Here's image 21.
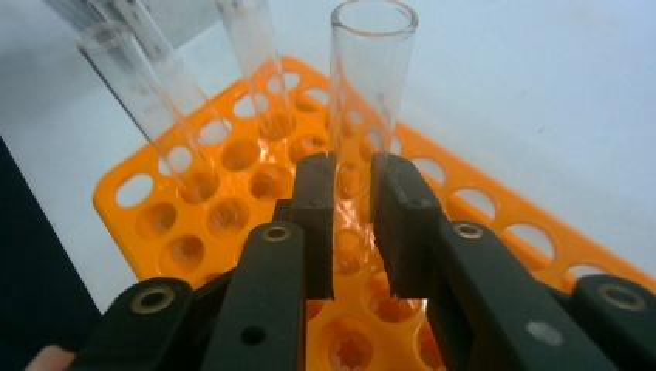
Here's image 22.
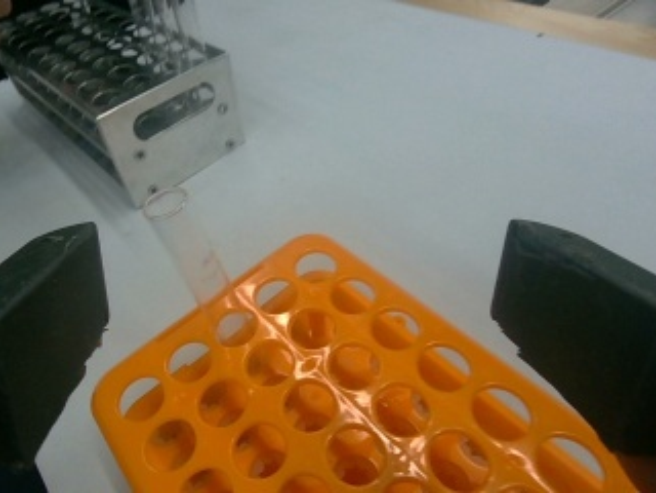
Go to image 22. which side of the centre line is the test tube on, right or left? left
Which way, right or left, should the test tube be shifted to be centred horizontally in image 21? right
